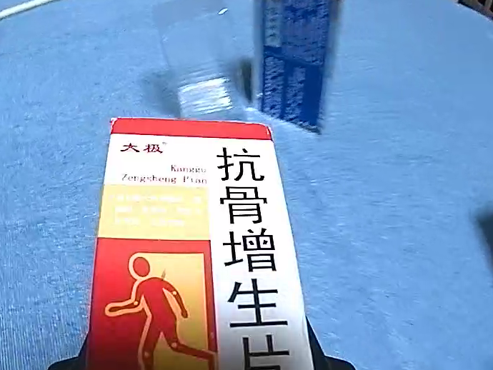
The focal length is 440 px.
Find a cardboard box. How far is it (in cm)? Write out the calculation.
Location: (198, 325)
Edge pixels: (93, 278), (299, 278)
Size in pixels = 299 - 93 = 206 px
Real size: about 4.5 cm
Distance from the camera = focal length * real size / size in pixels = 440 * 4.5 / 206 = 9.6 cm
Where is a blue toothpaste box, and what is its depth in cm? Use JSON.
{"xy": [297, 16], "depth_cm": 23.9}
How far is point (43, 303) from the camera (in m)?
0.199
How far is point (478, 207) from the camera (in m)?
0.241
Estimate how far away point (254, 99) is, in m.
0.298
